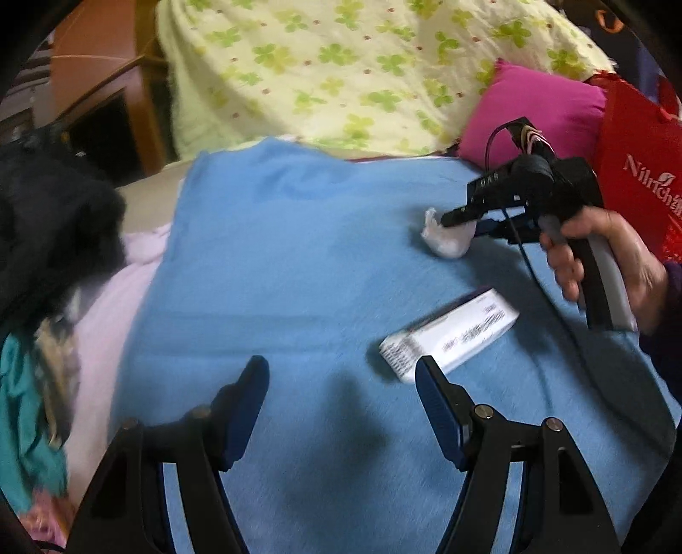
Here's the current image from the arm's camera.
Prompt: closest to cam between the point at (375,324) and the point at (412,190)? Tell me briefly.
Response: Looks like the point at (375,324).

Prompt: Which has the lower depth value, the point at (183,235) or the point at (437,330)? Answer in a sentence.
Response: It's the point at (437,330).

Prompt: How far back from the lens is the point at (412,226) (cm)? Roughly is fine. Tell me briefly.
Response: Roughly 33 cm.

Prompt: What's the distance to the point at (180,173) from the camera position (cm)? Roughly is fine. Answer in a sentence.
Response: The camera is 47 cm from the point at (180,173).

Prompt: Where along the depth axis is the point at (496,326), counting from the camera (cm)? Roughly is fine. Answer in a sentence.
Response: I'd say 19 cm.

